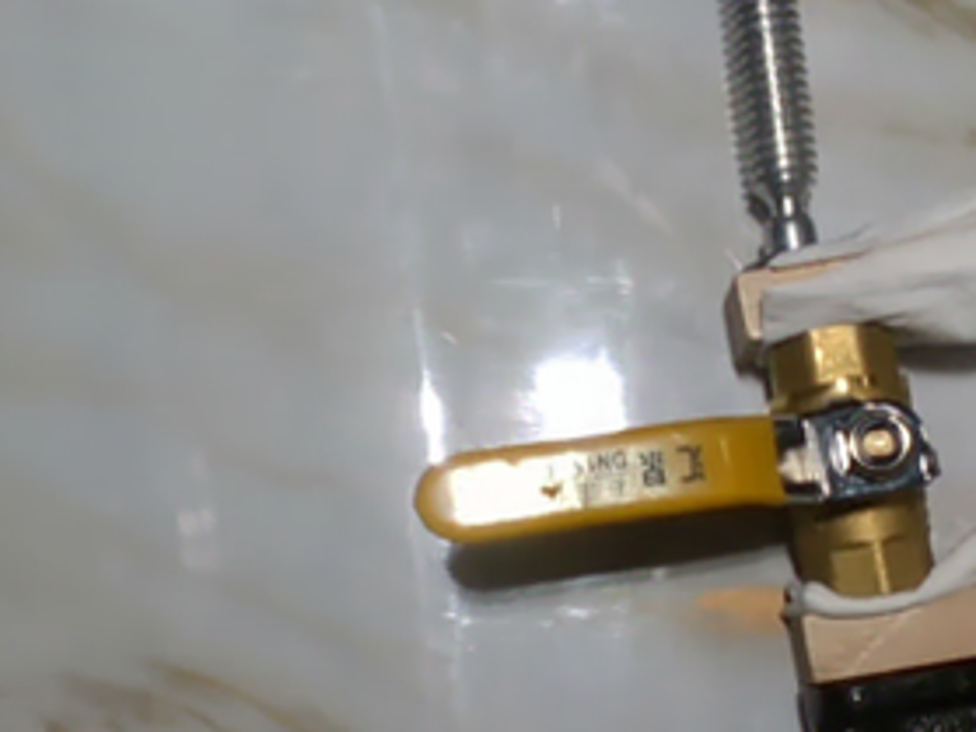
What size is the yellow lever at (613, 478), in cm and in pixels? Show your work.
Actual size: about 6.6 cm
Opposite edges: (416, 503), (774, 458)
Size in the image = sqrt((774 - 416)^2 + (503 - 458)^2) = 361 px
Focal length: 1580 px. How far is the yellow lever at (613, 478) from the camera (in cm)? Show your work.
Depth = focal length * actual size / size in the image = 1580 * 6.6 / 361 = 28.9 cm
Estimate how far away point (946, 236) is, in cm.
32.4
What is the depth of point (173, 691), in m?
0.350
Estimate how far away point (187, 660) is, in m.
0.351
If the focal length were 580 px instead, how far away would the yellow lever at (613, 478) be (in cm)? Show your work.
Depth = focal length * actual size / size in the image = 580 * 6.6 / 361 = 10.6 cm
